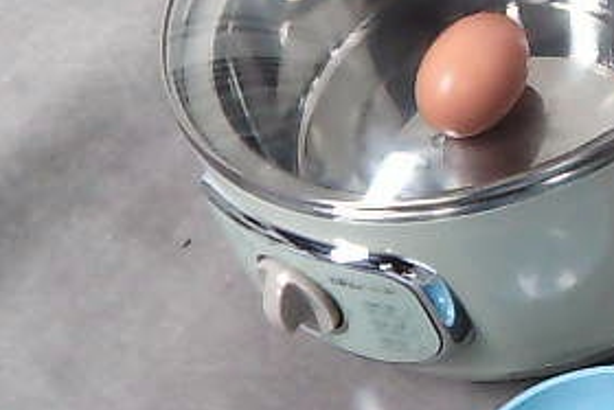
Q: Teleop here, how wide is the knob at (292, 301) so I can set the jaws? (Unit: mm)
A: It measures about 34 millimeters.
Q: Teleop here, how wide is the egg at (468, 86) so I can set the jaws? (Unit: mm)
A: It measures about 44 millimeters.
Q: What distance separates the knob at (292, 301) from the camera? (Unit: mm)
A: 368 millimeters or so.
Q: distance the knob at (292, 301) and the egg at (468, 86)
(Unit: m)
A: The distance is about 0.117 meters.
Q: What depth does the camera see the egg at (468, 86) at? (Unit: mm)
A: Roughly 403 millimeters from the viewpoint.
